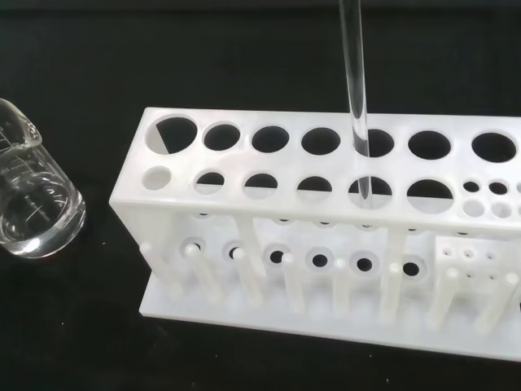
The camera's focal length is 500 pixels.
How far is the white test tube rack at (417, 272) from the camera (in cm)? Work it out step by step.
Real size ≈ 13.1 cm
Edges: (313, 334), (320, 113)
Apparent size = sqrt((320 - 313)^2 + (334 - 113)^2) = 221 px
Depth = focal length * real size / apparent size = 500 * 13.1 / 221 = 29.6 cm
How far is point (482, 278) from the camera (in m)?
0.290
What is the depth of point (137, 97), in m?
0.443
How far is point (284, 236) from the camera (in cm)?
33.7
